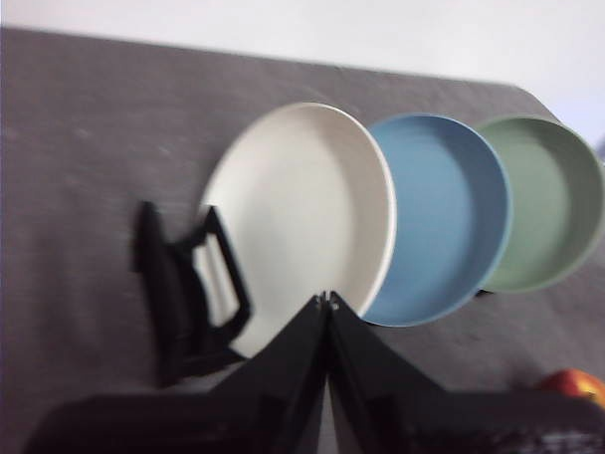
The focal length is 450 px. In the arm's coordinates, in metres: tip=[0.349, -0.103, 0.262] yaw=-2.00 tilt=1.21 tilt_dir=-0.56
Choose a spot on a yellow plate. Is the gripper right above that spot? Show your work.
Yellow plate: at (303, 216)
Going straight down, the gripper lands: below the picture
Gap right in the picture ≈ 0.032 m
Gap up in the picture ≈ 0.197 m
Picture right, in the arm's axes = (cos(yaw), sin(yaw)) = (cos(-2.00), sin(-2.00)) = (-0.416, -0.909)
Picture up, in the arm's axes = (-sin(yaw), cos(yaw)) = (0.909, -0.416)
Move = gap right × picture right + gap up × picture up = 0.032 × (-0.416, -0.909) + 0.197 × (0.909, -0.416) = (0.166, -0.111) m
Goal = tip + move = (0.349, -0.103) + (0.166, -0.111) = (0.515, -0.214) m
Length of the move = √(0.166² + (-0.111)²) = 0.200 m
Lined up (within 0.02 m)? 0.200 ≥ 0.02, so no
